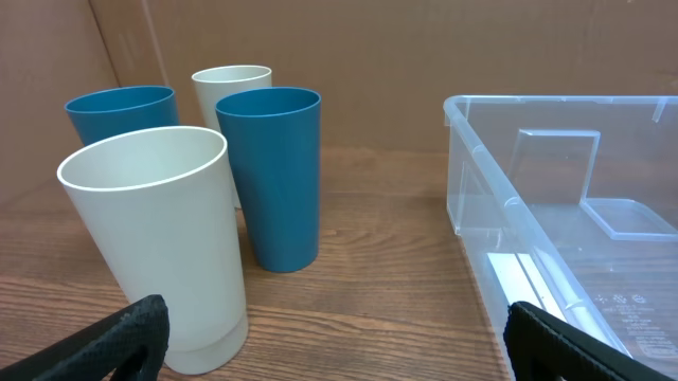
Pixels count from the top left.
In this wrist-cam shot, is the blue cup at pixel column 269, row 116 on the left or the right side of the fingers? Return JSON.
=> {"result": "left"}
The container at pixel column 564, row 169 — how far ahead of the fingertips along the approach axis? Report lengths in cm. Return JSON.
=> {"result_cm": 31.1}
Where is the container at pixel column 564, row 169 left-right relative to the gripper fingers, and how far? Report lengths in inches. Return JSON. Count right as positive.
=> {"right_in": 10.6}
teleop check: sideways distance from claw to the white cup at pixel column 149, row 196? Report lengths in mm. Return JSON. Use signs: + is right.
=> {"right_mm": -95}
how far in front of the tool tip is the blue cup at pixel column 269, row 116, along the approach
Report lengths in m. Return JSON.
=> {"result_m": 0.183}
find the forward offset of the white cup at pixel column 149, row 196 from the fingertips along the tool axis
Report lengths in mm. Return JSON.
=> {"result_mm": 82}
